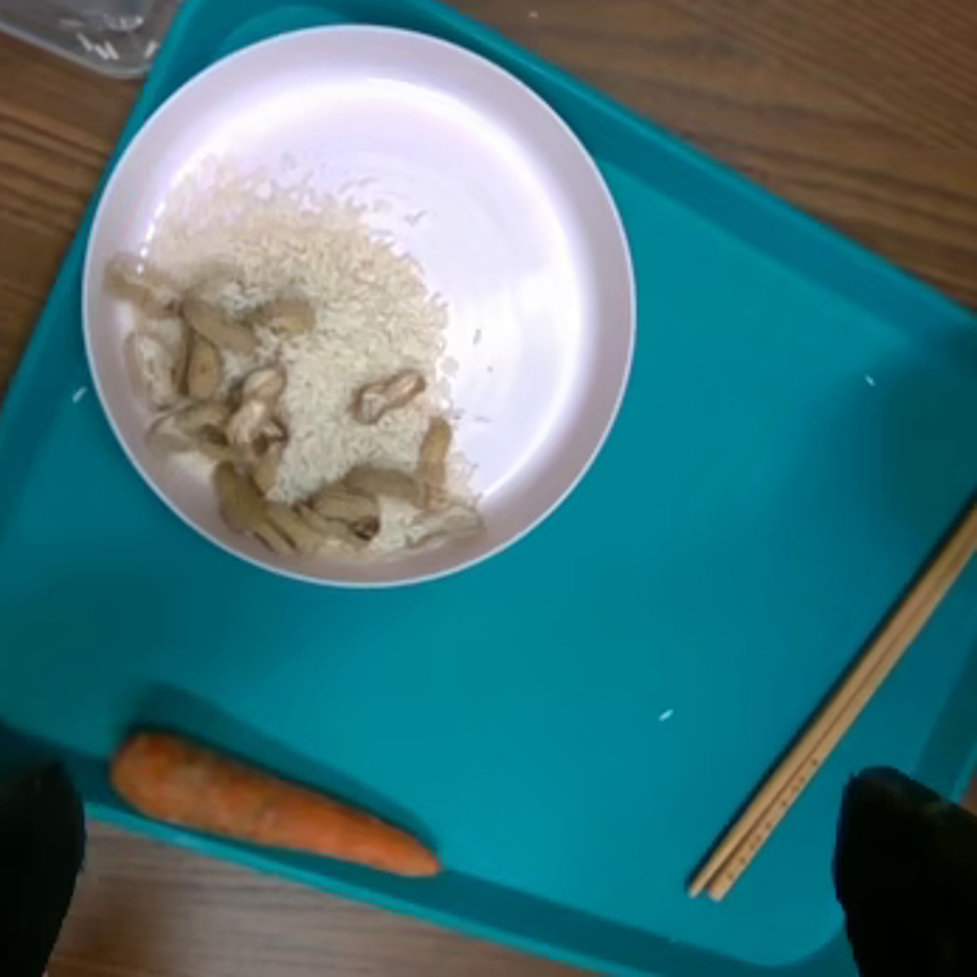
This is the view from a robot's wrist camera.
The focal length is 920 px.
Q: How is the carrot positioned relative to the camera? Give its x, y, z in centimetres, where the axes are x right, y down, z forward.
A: (-9.2, 10.3, 30.5)
